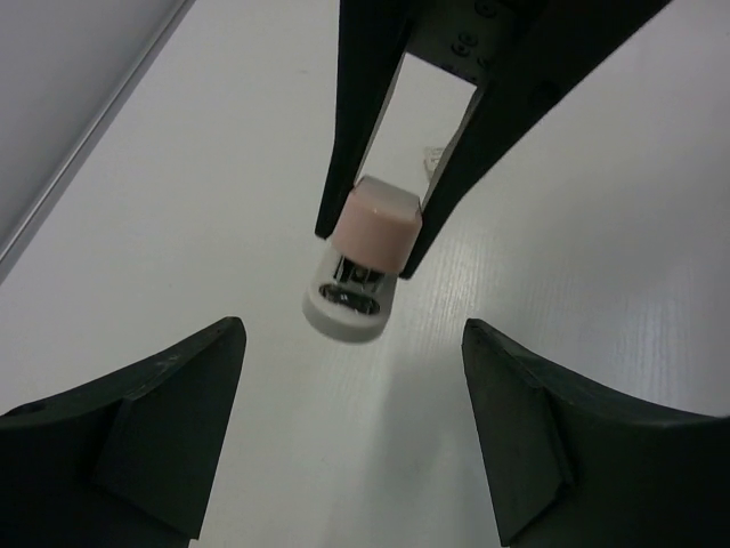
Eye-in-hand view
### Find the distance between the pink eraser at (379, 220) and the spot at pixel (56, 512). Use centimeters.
8.4 centimeters.

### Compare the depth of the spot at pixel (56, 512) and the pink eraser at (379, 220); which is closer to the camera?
The spot at pixel (56, 512).

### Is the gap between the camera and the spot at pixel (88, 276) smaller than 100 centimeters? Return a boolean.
True

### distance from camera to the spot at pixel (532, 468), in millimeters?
86 millimeters.

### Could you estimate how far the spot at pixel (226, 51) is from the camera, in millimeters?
557 millimeters.

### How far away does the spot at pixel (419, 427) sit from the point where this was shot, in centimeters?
33.0 centimeters.

